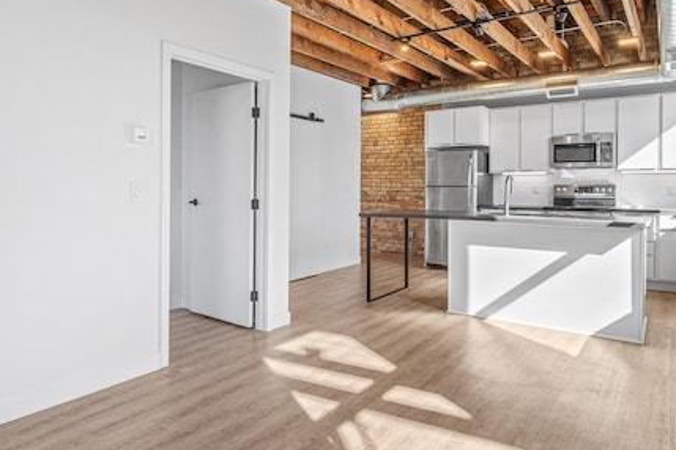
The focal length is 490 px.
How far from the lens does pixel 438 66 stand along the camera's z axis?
21.9 feet

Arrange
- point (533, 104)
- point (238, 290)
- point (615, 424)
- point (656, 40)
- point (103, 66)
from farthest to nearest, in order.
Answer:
point (533, 104) > point (656, 40) > point (238, 290) > point (103, 66) > point (615, 424)

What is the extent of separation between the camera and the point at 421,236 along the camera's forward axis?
8.25 m

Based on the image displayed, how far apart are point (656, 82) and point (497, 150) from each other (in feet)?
7.17

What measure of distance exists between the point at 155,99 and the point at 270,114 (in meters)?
1.02

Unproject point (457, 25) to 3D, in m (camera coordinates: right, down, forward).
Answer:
(1.15, -1.91, 4.44)

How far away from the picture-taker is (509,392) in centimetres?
287

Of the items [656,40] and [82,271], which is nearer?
[82,271]

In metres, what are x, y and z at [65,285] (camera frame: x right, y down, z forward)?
(-1.52, 0.33, 2.90)

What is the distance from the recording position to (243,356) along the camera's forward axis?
360cm

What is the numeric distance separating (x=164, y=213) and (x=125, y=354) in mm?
919

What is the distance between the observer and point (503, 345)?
369cm

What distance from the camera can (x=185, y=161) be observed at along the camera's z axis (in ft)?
15.8

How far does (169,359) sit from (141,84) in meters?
1.87

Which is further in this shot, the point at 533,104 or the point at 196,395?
the point at 533,104

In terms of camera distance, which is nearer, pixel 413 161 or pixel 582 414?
pixel 582 414

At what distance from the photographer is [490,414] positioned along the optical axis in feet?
8.58

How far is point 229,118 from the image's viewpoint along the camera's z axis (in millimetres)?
4262

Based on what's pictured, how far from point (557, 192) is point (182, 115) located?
4.88m

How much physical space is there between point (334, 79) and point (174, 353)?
175 inches

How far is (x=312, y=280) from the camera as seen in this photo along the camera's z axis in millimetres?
6222

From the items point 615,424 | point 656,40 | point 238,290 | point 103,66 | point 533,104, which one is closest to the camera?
point 615,424

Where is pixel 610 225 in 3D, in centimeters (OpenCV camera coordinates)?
(209, 0, 358)
